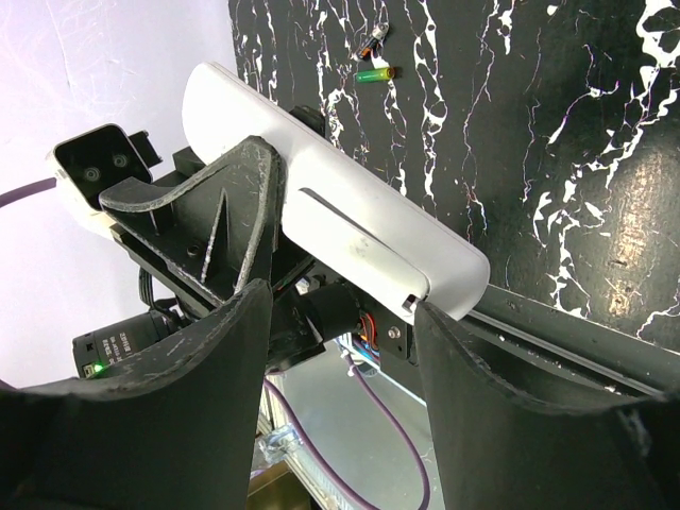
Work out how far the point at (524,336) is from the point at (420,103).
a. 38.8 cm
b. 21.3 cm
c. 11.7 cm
b. 21.3 cm
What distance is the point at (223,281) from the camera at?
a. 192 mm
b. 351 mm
a. 192 mm
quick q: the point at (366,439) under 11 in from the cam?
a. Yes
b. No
b. No
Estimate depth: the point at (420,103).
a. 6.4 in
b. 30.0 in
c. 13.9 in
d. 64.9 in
c. 13.9 in
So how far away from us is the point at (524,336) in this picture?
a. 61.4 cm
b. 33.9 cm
b. 33.9 cm
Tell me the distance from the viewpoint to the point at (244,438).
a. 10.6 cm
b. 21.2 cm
a. 10.6 cm
